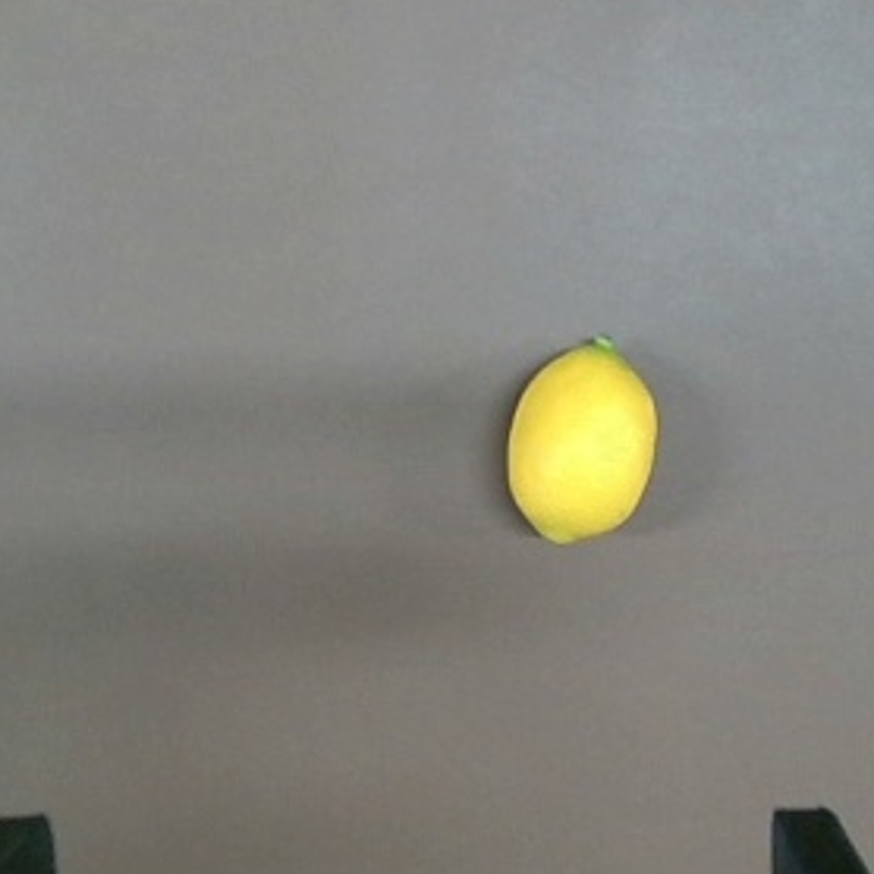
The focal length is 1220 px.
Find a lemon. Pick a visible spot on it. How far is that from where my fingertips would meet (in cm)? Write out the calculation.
Where the fingertips would meet: at (417, 828), depth ≈ 16.4 cm
Lemon: at (586, 425), depth ≈ 51.7 cm
Ahead = object depth - fingertip depth = 51.7 - 16.4 = 35.3 cm
Right of the fingertips ≈ 4.8 cm
Down from the fingertips ≈ -4.3 cm
Straight-line distance = √(ahead² + right² + down²) = √(35.3² + 4.8² + (-4.3)²) = 35.9 cm
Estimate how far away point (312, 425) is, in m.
0.584
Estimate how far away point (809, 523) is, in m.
0.569
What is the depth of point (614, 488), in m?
0.521
